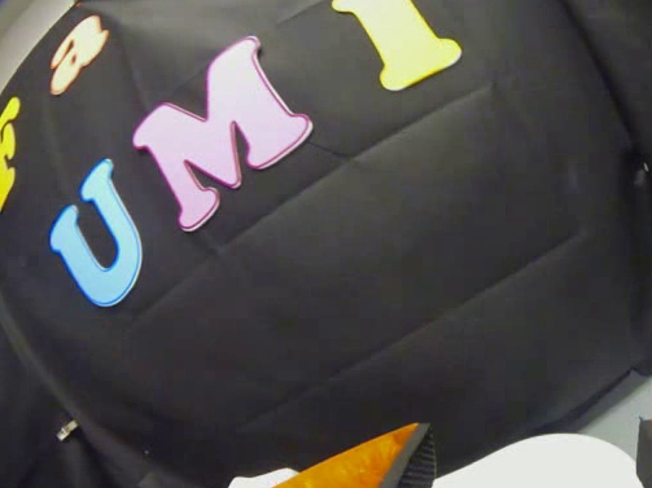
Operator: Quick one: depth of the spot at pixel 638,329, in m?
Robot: Approximately 0.78 meters
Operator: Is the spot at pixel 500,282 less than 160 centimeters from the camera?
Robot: Yes
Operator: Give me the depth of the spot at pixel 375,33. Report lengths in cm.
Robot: Approximately 74 centimeters
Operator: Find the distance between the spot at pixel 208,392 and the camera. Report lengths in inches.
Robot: Approximately 38 inches
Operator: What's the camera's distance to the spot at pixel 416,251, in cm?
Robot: Approximately 79 centimeters
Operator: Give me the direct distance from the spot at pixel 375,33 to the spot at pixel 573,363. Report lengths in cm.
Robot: Approximately 92 centimeters
